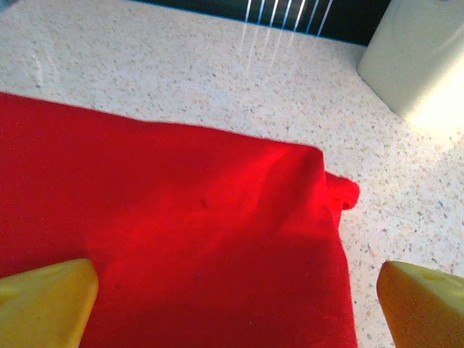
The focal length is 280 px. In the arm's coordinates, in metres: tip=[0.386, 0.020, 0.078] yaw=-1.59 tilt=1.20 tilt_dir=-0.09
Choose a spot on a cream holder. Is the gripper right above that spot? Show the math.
Cream holder: at (424, 61)
Where the gripper would land: (212, 327)
Error right in the image ~ 0.179 m
Error up in the image ~ 0.218 m
Image right, in the arm's axes = (cos(yaw), sin(yaw)) = (cos(-1.59), sin(-1.59)) = (-0.019, -1.000)
Image up, in the arm's axes = (-sin(yaw), cos(yaw)) = (1.000, -0.019)
Move = error right * image right + error up * image up = 0.179 * (-0.019, -1.000) + 0.218 * (1.000, -0.019) = (0.215, -0.183) m
Target = tip + move = (0.386, 0.020) + (0.215, -0.183) = (0.601, -0.163) m
Distance to move = sqrt(0.215**2 + (-0.183)**2) = 0.282 m
Lined up (within 0.02 m)? 0.282 >= 0.02, so no
